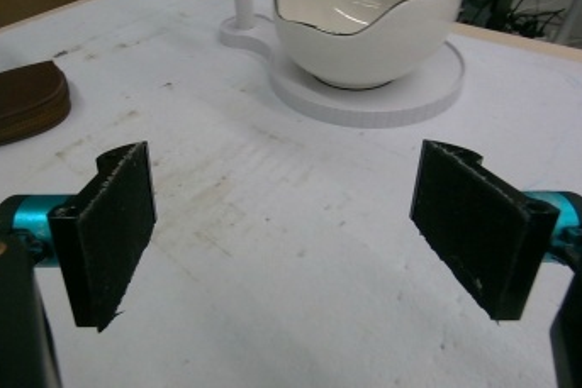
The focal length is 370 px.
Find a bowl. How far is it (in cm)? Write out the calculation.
Pixel: (338, 36)
Opposite edges: (279, 35), (445, 35)
Apparent size = 445 − 279 = 166 px
Real size ≈ 11.5 cm
Depth = focal length × real size ÷ apparent size = 370 × 11.5 ÷ 166 = 25.6 cm
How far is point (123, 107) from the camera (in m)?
0.329
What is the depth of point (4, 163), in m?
0.287
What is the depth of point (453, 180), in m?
0.091
